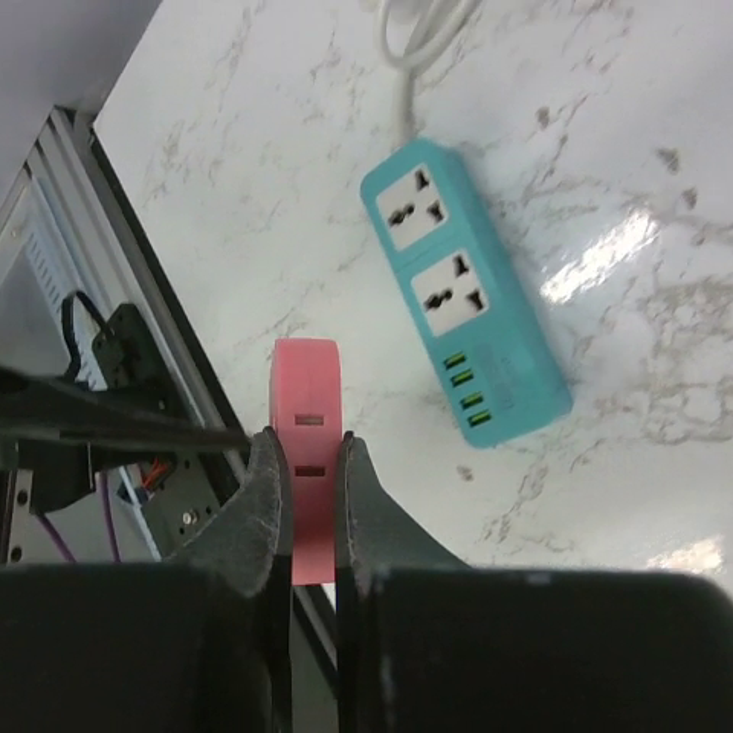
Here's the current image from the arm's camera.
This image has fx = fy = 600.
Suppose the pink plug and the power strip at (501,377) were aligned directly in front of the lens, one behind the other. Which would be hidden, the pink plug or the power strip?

the power strip

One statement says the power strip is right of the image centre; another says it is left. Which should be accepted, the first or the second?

the first

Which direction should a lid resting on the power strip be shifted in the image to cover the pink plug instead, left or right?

left

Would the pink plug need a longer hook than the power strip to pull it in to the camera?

no

